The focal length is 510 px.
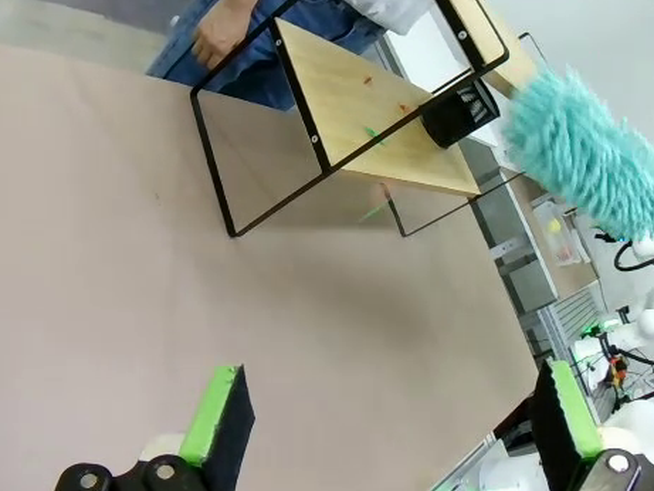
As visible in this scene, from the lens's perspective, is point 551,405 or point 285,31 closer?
point 551,405

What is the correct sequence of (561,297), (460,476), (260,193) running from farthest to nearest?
(561,297)
(460,476)
(260,193)

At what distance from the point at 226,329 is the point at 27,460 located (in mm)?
249

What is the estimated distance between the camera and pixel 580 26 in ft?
9.26

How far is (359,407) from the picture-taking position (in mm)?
623

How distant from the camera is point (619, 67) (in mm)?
3122

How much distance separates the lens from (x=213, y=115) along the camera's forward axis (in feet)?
2.13

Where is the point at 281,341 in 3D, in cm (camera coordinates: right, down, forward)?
(-5.2, 10.9, 57.6)

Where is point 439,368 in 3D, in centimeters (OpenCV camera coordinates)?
(17.8, 19.9, 79.9)

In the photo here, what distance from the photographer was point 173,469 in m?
0.10

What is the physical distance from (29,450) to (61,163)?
0.868 ft

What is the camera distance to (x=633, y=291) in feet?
9.88

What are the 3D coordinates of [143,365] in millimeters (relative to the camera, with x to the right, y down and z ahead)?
(-165, 108, 434)

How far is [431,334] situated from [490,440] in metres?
0.45

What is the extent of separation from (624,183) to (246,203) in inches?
17.27

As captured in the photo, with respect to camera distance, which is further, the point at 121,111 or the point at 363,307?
the point at 363,307

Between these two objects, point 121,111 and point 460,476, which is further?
point 460,476

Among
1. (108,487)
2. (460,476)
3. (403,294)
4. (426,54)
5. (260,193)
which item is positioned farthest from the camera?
(426,54)

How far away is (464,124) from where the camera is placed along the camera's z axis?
747 millimetres

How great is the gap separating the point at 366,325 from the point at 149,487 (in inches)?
24.53

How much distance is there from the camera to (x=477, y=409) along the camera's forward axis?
84.0 cm

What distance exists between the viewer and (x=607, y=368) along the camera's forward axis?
1.88 meters

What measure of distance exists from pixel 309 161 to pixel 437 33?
125.5 centimetres
